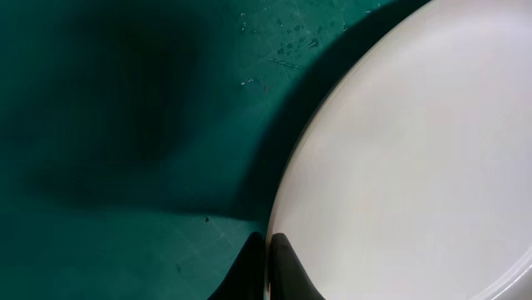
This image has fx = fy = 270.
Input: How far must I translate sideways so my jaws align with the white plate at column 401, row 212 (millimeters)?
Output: My estimate is 60 millimeters right.
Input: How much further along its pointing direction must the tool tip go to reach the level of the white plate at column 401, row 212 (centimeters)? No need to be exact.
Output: Approx. 2 centimeters.
